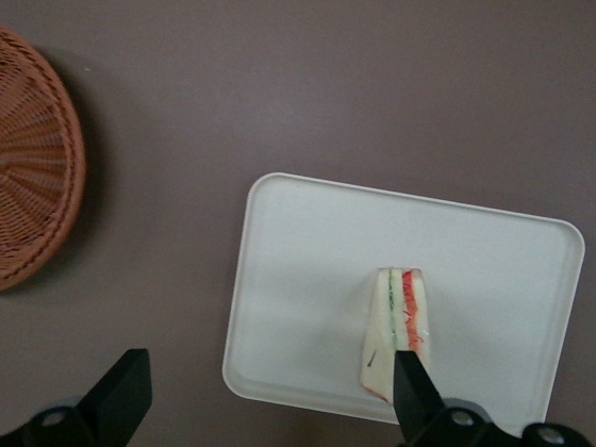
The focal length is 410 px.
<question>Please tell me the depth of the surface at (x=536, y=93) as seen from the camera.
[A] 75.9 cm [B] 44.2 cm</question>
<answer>B</answer>
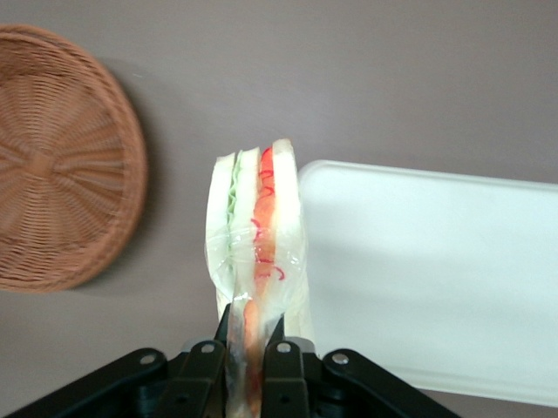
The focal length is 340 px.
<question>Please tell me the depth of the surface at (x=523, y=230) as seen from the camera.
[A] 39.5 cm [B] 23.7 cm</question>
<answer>A</answer>
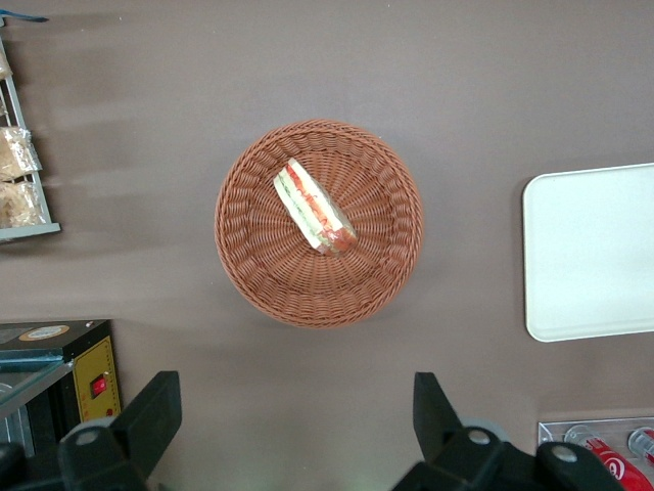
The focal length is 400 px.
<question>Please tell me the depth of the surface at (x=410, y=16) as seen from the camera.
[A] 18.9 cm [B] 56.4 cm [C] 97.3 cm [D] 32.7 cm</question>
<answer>B</answer>
